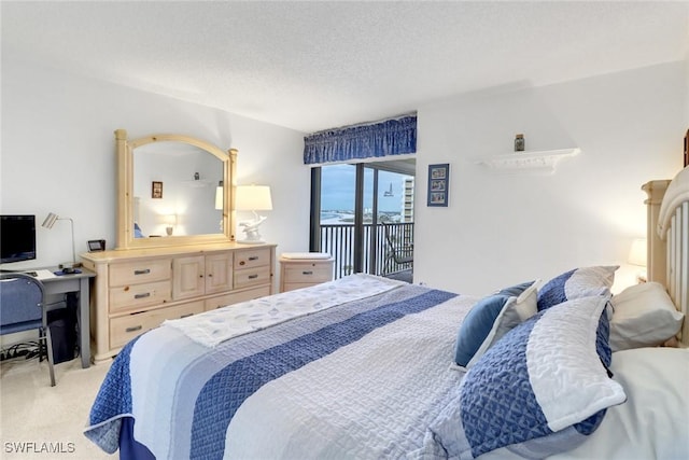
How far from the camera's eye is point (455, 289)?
3344 millimetres

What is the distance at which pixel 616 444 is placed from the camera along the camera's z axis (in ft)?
2.27

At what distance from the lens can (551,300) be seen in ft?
4.40

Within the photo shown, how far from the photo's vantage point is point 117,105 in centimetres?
301

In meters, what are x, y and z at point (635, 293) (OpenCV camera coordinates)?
(1.11, 0.24, 1.30)

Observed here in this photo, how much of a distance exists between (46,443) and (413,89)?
3392mm

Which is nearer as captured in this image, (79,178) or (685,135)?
(685,135)

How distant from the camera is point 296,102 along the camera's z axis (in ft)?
11.1

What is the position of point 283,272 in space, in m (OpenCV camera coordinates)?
(-0.69, 0.47, 3.83)

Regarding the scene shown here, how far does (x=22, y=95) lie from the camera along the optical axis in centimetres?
255

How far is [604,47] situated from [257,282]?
11.4ft

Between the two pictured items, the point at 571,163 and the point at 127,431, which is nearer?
the point at 127,431

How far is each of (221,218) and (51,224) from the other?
146cm

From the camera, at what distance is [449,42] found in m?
2.12

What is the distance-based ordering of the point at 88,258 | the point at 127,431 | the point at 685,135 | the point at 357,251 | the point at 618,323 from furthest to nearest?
1. the point at 357,251
2. the point at 88,258
3. the point at 685,135
4. the point at 127,431
5. the point at 618,323

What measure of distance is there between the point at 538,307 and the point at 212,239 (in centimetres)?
323

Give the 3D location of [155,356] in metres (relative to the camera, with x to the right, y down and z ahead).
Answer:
(-0.72, 0.48, 1.30)

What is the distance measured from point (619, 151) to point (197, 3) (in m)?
2.99

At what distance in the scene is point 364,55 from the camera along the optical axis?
7.62 feet

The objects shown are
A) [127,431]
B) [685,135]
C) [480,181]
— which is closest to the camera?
[127,431]

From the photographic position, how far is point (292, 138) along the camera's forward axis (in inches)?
178

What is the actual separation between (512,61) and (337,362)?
2.38m
